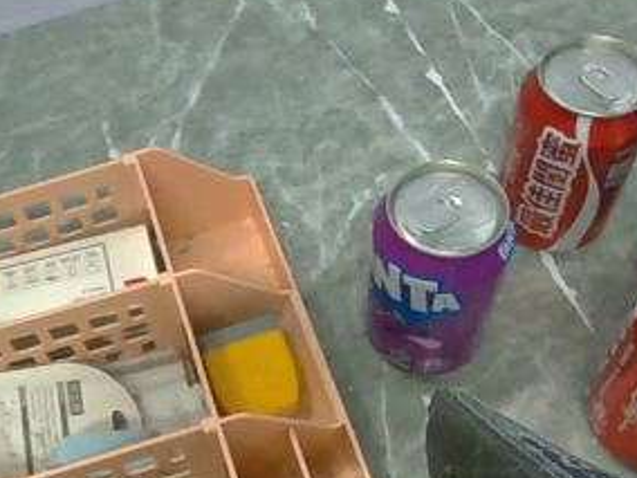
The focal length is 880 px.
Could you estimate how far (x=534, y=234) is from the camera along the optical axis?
1.700ft

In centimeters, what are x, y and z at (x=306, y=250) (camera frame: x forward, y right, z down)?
(53.8, -0.9, 0.7)

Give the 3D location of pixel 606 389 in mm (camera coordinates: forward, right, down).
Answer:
(441, 137, 73)

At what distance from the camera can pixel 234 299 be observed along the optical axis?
454 mm

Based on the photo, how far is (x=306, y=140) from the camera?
587mm

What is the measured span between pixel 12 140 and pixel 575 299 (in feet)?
1.234

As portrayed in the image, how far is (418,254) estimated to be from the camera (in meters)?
0.403

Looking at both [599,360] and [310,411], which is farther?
[599,360]

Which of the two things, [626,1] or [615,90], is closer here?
[615,90]

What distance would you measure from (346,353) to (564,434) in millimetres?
120

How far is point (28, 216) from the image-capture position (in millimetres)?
474

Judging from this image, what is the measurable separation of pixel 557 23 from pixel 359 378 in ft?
0.994

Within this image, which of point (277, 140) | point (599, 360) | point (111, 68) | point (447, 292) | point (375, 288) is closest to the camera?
point (447, 292)

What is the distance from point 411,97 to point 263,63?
10.6cm

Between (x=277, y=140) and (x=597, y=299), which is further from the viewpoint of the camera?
(x=277, y=140)

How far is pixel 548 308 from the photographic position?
514 millimetres

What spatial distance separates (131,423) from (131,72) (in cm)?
27.9

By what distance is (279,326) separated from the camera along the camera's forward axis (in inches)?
17.94

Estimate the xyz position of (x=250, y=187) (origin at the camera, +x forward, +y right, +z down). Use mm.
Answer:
(517, -41, -30)

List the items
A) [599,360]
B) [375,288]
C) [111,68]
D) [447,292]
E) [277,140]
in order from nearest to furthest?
[447,292], [375,288], [599,360], [277,140], [111,68]

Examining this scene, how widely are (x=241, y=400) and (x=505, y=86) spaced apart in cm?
29.9

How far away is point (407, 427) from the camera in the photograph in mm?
474

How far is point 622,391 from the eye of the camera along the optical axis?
42.5cm
